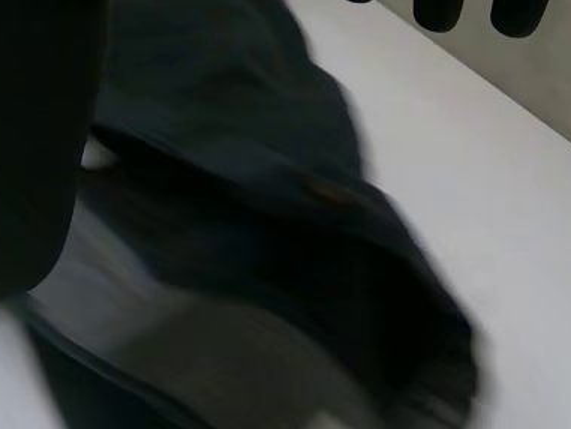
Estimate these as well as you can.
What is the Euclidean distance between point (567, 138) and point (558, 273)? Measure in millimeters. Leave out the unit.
309

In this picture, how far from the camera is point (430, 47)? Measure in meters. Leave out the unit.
0.718

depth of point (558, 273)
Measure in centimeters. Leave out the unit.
41.3

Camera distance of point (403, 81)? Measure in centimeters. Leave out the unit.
58.5

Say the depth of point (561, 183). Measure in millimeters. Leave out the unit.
547

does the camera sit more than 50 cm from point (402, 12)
yes

